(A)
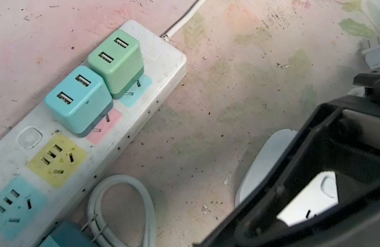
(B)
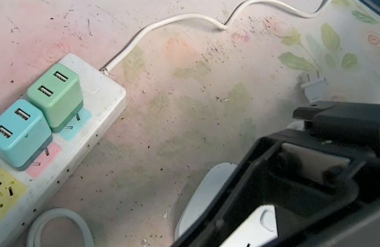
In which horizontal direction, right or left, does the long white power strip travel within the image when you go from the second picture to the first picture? right
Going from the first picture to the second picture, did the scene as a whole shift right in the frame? no
